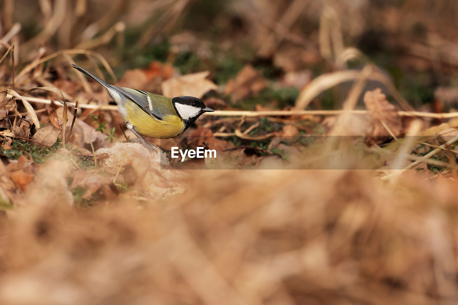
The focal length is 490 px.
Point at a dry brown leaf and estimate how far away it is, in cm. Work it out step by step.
Location: (188, 85)
Edge pixels: (162, 88), (214, 83)
Apparent size = sqrt((214 - 162)^2 + (88 - 83)^2) = 52 px
Real size: about 5.8 cm
Depth = focal length * real size / apparent size = 490 * 5.8 / 52 = 54.7 cm
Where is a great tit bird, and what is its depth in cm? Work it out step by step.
Location: (153, 111)
Edge pixels: (73, 67), (193, 122)
Apparent size = sqrt((193 - 73)^2 + (122 - 67)^2) = 132 px
Real size: about 12.4 cm
Depth = focal length * real size / apparent size = 490 * 12.4 / 132 = 46.0 cm
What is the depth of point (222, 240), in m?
0.282
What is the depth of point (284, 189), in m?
0.292
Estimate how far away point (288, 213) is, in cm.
28.6
